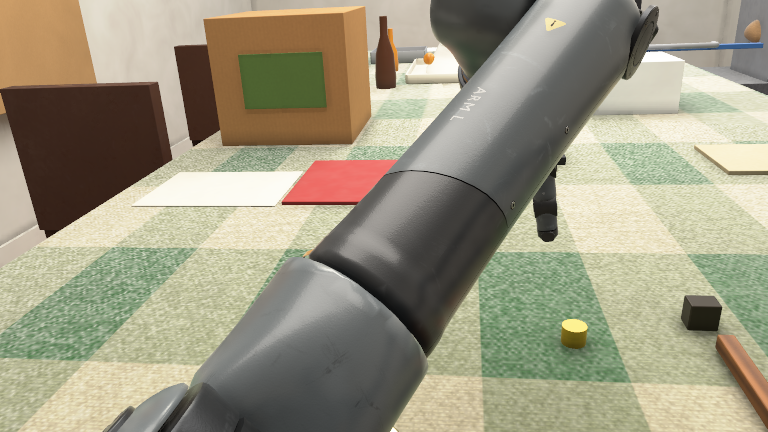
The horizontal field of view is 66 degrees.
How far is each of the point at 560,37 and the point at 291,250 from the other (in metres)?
0.71

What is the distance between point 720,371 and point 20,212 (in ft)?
10.14

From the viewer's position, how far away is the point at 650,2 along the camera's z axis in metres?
5.46

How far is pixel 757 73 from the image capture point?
12.875 ft

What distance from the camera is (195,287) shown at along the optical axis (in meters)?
0.86

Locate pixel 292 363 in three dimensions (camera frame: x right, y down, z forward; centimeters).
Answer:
(-3.2, 5.1, 20.5)

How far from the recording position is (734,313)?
2.383 ft

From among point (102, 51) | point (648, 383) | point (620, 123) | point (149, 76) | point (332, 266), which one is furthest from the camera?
point (149, 76)

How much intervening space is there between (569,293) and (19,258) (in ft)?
2.87

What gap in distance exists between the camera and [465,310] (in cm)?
76.3

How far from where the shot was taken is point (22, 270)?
0.94 meters

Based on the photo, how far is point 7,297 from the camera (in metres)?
0.86

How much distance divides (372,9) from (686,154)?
4904 mm

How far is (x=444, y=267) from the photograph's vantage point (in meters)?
0.25

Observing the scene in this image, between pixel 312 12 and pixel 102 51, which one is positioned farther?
pixel 102 51

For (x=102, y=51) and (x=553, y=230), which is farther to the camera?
(x=102, y=51)

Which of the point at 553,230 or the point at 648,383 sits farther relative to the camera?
the point at 648,383

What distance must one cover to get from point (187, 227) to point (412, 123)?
0.86 metres

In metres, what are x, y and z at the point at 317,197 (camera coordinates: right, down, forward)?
(-0.131, -0.036, 1.169)

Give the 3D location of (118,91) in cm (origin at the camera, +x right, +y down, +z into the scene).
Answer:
(-80.8, -37.9, 180.8)

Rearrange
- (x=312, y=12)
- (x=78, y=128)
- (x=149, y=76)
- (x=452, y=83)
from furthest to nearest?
1. (x=149, y=76)
2. (x=452, y=83)
3. (x=78, y=128)
4. (x=312, y=12)

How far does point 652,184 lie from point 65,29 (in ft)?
9.51

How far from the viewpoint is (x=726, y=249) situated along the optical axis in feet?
2.92
